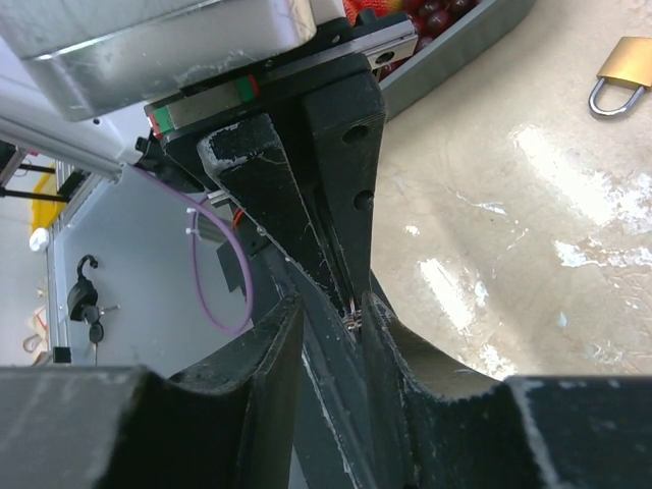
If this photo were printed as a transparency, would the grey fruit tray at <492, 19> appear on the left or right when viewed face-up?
Right.

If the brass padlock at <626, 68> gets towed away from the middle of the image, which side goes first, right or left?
Right.

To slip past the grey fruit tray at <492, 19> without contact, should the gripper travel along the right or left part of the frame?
Left.

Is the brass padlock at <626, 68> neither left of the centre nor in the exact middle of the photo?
Yes.

